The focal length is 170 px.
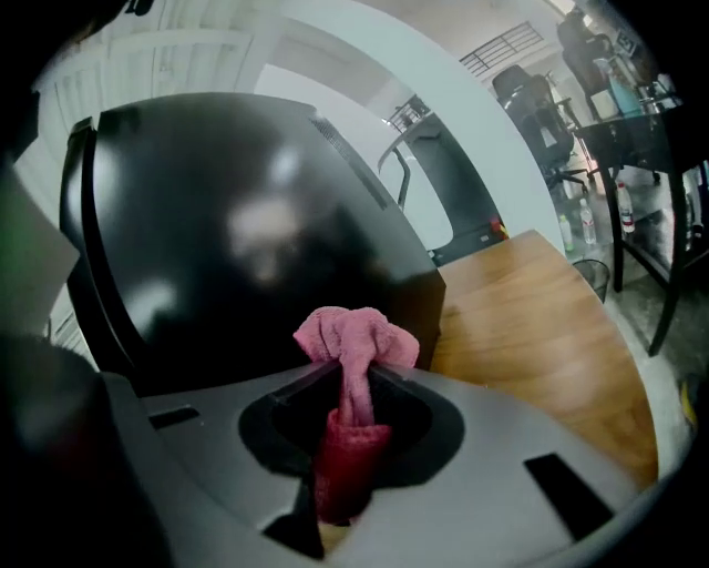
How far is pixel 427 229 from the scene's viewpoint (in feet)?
3.853

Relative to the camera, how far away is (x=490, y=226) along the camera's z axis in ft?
2.801

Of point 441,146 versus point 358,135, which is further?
point 358,135

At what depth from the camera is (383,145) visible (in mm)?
2078

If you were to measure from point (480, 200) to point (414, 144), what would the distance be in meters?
0.542

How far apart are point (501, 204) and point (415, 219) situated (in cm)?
69.0

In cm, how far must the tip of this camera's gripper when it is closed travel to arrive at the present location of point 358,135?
249.4

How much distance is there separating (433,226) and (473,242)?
0.303 meters

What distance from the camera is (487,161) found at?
0.455 m

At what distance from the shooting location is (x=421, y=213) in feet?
3.743

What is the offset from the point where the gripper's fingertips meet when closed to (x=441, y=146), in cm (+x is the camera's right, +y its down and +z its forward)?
(55.4, -86.0, 68.1)

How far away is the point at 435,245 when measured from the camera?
1194mm

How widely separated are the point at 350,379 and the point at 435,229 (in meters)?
1.272

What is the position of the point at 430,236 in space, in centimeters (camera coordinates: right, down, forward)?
(60.2, -32.6, 119.1)

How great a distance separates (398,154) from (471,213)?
2.069 feet

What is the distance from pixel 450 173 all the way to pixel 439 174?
0.072m

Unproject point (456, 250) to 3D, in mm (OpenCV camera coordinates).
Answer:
(762, -212, 1086)

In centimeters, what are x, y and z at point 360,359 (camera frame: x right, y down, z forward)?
(0.6, 5.1, 9.9)

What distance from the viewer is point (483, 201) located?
815 millimetres

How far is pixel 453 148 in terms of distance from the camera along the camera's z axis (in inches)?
29.64

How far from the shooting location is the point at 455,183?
867mm
